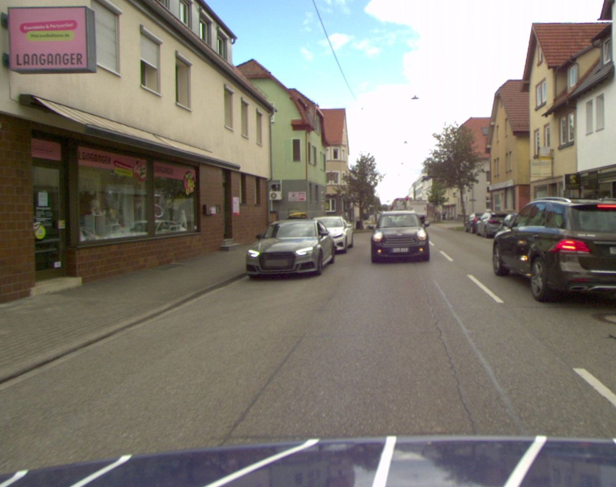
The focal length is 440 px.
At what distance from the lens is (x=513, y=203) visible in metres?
33.2

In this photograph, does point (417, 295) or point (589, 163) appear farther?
point (589, 163)

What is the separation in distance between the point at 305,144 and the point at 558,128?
17.5 m

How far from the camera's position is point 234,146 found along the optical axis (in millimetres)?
18119

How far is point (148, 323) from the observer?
7.68 metres

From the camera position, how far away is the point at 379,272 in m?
11.9

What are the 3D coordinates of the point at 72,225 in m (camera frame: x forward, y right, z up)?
(10.01, -4.53, 0.40)

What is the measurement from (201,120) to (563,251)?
12481 mm

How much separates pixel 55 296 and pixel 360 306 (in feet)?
18.8

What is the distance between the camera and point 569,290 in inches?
215

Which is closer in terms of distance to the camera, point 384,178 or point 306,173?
point 306,173

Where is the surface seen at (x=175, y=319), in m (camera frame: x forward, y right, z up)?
(8.05, -2.07, -1.23)

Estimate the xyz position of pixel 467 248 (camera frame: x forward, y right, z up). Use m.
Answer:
(16.82, 6.49, -0.22)

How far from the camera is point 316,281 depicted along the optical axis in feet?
36.3

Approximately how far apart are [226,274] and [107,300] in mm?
3578

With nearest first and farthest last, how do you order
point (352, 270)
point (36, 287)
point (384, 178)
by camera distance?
point (36, 287), point (352, 270), point (384, 178)

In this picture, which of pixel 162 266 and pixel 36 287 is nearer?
pixel 36 287

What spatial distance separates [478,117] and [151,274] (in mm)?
53333

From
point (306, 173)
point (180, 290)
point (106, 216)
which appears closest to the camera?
point (180, 290)

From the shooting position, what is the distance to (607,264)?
491 centimetres

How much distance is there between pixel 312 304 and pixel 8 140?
19.0 feet

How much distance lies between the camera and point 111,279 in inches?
437

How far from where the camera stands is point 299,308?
8153mm
